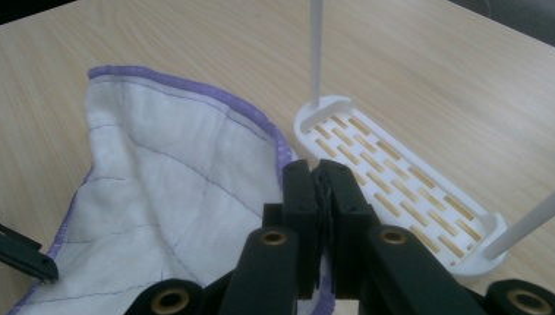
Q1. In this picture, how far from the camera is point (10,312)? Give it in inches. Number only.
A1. 7.5

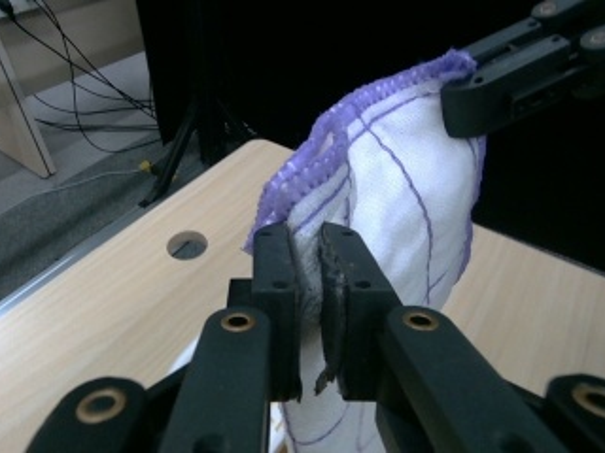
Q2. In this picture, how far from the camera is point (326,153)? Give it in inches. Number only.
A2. 4.9

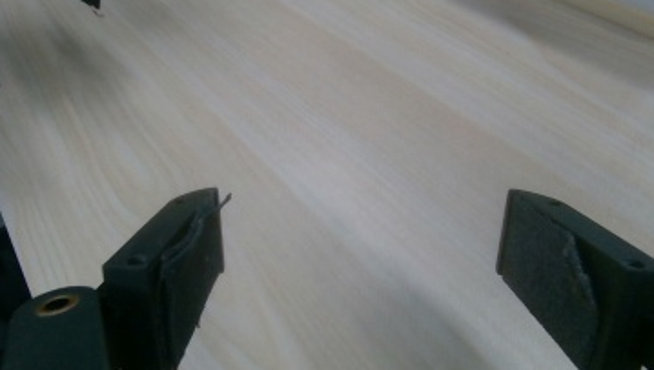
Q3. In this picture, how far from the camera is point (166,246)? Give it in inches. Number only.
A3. 2.7

